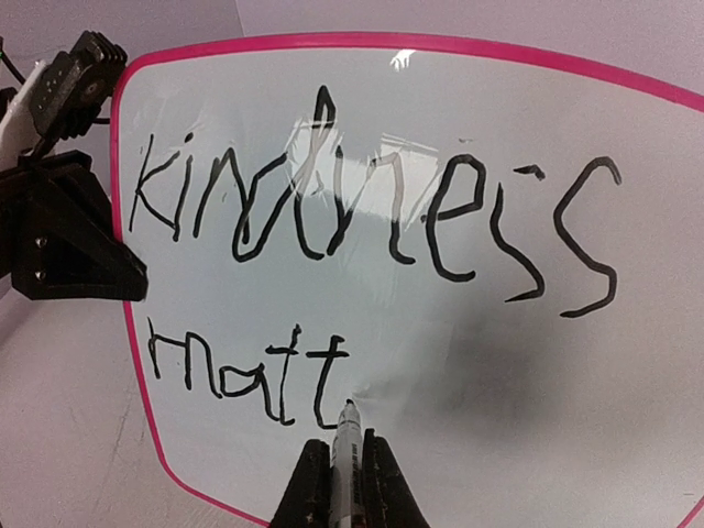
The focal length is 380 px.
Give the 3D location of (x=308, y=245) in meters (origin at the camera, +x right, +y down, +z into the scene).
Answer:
(-0.013, -0.007, 0.144)

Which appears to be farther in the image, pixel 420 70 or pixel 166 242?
pixel 166 242

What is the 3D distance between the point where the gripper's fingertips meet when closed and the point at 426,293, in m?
0.06

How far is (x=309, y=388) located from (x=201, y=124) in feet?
0.41

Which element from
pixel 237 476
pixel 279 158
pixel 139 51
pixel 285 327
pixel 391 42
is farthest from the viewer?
pixel 139 51

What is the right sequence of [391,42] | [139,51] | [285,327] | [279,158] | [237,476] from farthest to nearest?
[139,51] → [237,476] → [285,327] → [279,158] → [391,42]

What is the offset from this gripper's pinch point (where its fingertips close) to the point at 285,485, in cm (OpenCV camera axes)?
(-3.5, 7.7, 10.0)

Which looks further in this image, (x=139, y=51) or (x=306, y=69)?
(x=139, y=51)

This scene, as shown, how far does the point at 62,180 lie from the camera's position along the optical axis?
0.17 metres

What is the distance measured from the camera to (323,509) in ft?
0.21

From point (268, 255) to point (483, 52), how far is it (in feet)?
0.36

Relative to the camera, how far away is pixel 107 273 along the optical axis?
177 millimetres

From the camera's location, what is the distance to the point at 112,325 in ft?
1.20

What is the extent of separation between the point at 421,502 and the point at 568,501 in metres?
0.08

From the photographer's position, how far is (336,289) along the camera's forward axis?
0.478ft

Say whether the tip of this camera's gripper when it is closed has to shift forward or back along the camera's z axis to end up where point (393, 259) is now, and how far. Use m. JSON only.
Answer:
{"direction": "forward", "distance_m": 0.041}

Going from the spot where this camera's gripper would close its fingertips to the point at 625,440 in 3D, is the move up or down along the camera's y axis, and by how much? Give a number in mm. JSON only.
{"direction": "down", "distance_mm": 27}

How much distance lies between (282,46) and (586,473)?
0.740 ft

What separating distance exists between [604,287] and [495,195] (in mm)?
53

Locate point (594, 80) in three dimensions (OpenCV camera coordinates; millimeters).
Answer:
(82, -60, 95)

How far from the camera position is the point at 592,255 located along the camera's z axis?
11.2cm

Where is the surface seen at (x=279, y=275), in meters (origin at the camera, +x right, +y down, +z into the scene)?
(-0.025, 0.004, 0.152)

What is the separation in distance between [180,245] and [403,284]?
10.1 centimetres

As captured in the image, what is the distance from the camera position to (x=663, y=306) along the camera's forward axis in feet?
0.35

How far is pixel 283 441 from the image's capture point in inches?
7.14

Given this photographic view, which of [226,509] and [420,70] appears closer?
[420,70]

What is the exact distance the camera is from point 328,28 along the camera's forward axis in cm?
50.9
